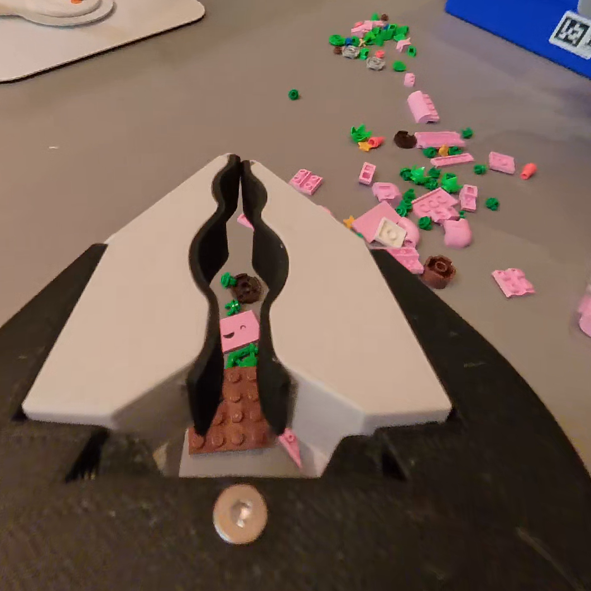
From the camera, how far is the surface at (446, 88)?
Options: 380 mm | 101 mm | 52 mm | 196 mm

380 mm

i need the depth for the surface at (294, 222)
Options: 219 mm | 998 mm | 467 mm | 102 mm

102 mm

The surface at (73, 253) is how far from the camera?
Options: 328 mm | 469 mm | 229 mm | 160 mm

229 mm

how far between the surface at (527, 223) and the surface at (545, 362)
Options: 45 mm | 98 mm | 10 mm | 21 mm

98 mm

Out of the surface at (527, 223) and the surface at (532, 531), which one is the farther away?
Options: the surface at (527, 223) | the surface at (532, 531)

the surface at (527, 223)

Is the surface at (545, 362) less than 200 mm away from where the picture was taken?
Options: No | Yes

No

Find the real distance, not the image one, between the surface at (207, 337) and the surface at (532, 531).
Options: 228 mm | 22 mm | 105 mm | 49 mm

49 mm

For the log: distance between the surface at (446, 88) and the surface at (73, 253)?
Options: 89 mm | 173 mm | 333 mm | 644 mm

333 mm

